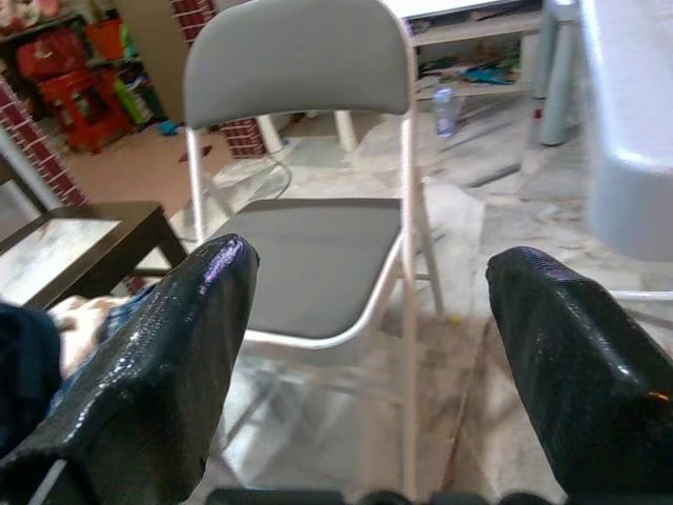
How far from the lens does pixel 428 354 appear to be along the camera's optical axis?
3.122 ft

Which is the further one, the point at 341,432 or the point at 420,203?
the point at 341,432

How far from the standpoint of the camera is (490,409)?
0.827 metres

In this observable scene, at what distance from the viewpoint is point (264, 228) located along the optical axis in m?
0.771

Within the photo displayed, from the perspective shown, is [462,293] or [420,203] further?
[462,293]

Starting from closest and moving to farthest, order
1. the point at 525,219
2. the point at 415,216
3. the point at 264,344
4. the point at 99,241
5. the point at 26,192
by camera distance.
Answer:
the point at 264,344 → the point at 415,216 → the point at 99,241 → the point at 26,192 → the point at 525,219

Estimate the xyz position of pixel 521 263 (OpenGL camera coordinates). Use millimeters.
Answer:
(39, -3, -90)

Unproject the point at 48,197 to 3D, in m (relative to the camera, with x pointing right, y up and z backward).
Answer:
(-0.735, 0.128, -1.057)

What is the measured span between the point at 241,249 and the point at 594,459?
7.4cm

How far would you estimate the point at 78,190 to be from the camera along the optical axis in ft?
3.801

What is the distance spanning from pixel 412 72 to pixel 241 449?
0.806m

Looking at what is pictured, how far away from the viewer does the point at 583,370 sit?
66 millimetres

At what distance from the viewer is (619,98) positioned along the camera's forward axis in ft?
0.606

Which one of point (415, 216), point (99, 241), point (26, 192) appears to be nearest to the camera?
point (415, 216)

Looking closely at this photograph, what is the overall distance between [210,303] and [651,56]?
238mm

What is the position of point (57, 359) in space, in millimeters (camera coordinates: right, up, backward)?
(-161, -64, -239)

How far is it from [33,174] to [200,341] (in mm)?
1232

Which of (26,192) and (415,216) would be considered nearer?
(415,216)

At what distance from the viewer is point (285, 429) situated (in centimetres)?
90.2

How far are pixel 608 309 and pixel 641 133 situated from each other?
0.128 m

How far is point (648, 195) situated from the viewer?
159 millimetres

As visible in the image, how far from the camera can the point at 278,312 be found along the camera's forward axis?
56.6 cm

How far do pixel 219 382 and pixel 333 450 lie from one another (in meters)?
0.855
